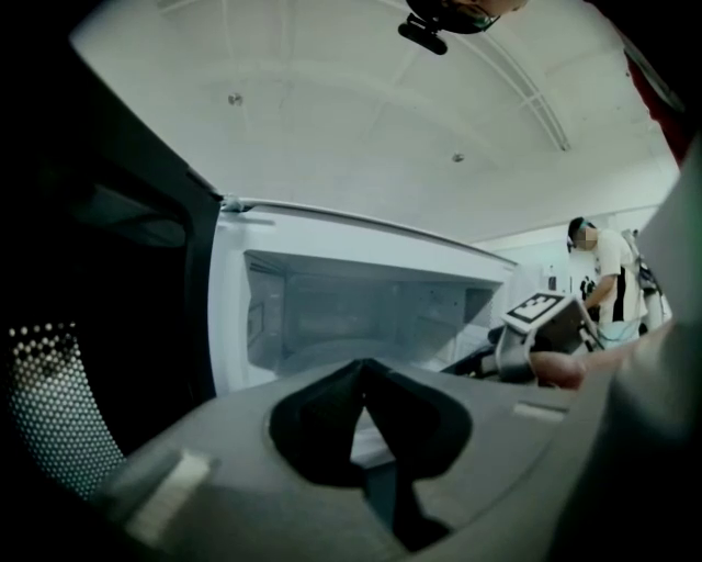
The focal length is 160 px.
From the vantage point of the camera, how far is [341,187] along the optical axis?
3.988 m

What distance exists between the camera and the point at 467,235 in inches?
154.37

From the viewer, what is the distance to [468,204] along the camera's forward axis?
3.661 m

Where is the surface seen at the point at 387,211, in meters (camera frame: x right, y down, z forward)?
(0.963, -2.108, 4.937)

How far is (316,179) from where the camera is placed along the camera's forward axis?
3.686 metres

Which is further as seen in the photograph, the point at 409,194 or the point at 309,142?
the point at 409,194

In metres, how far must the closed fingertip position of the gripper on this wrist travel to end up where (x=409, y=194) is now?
4.904

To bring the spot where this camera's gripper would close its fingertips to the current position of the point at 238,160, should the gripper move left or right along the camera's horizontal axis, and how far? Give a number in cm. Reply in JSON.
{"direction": "left", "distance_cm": 259.3}

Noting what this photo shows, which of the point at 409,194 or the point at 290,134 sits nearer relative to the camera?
the point at 290,134

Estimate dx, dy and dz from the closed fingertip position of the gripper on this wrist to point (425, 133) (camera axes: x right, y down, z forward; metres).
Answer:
(1.262, -2.769, 2.267)

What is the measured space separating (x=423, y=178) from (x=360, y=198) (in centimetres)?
177.5

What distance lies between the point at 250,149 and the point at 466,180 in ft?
16.436

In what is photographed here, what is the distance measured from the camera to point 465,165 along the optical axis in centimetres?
291.6

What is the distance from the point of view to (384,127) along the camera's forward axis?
238.1 centimetres

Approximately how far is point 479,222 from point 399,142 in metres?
2.761

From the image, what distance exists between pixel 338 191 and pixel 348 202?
529mm

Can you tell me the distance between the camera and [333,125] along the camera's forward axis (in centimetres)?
234.7

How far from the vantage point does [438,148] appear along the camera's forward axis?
2.660 m

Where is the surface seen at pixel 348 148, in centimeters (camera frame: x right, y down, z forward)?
(-17.8, -264.8, 287.1)

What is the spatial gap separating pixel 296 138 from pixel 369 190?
2.183 metres

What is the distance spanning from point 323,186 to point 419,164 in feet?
7.899

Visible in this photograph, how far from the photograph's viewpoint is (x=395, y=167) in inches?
130.18

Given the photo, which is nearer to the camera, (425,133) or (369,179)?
(425,133)

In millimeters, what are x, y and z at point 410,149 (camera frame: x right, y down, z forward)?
(1098, -2634, 2803)
